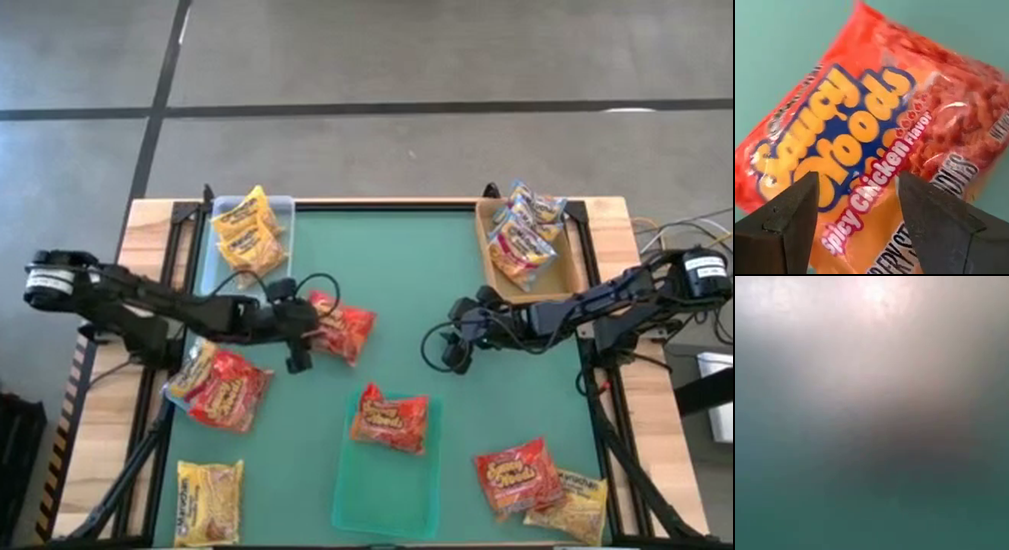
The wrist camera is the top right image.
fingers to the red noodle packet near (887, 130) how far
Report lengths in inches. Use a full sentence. The Euclidean distance from the gripper fingertips to the red noodle packet near (887, 130) is 1.2 in.
